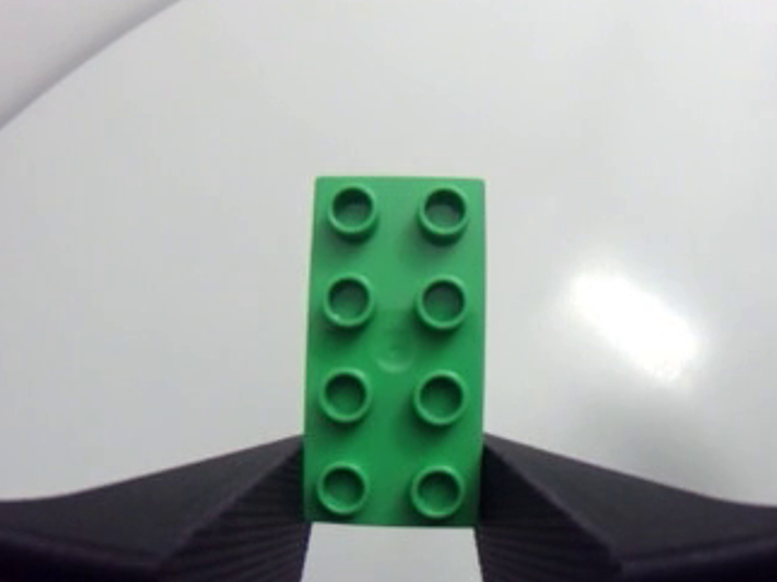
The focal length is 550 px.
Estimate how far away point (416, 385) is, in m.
0.09
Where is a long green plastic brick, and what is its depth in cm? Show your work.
Location: (394, 353)
Opposite edges: (390, 525), (399, 178)
Size in the image = √((399 - 390)² + (525 - 178)²) = 347 px
Actual size ≈ 6.2 cm
Distance = focal length · actual size / size in the image = 550 · 6.2 / 347 = 9.8 cm
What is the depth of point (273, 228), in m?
0.33
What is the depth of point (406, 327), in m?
0.10
